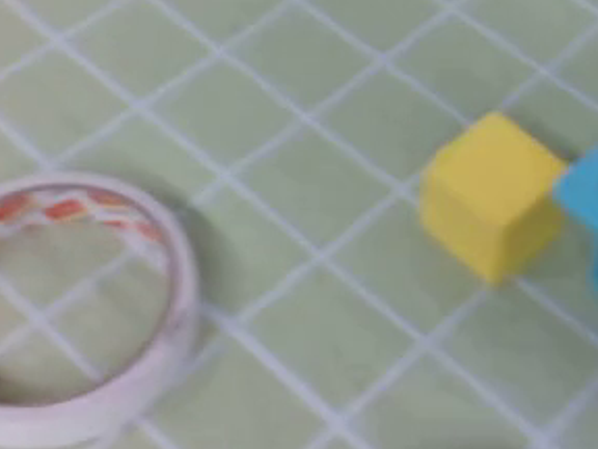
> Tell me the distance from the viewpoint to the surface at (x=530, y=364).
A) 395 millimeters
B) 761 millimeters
A
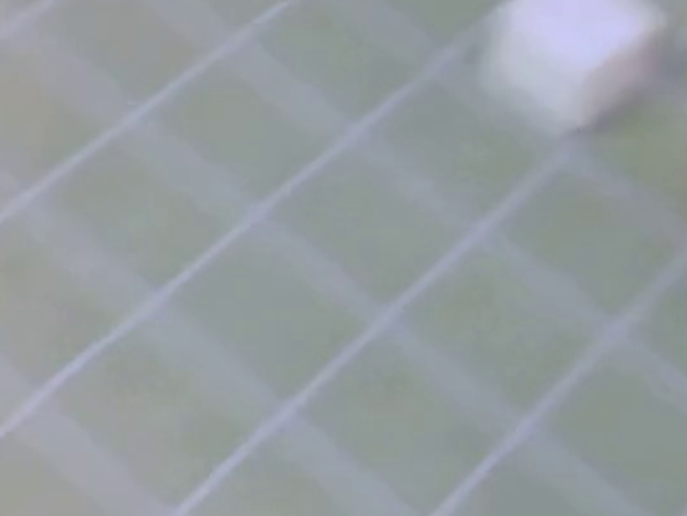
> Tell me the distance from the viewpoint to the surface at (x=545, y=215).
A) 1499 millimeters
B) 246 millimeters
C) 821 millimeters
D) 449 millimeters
D
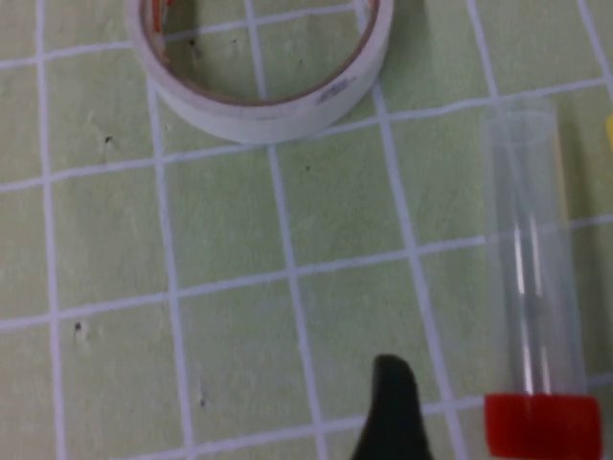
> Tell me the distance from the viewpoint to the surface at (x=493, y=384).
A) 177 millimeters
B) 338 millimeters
A
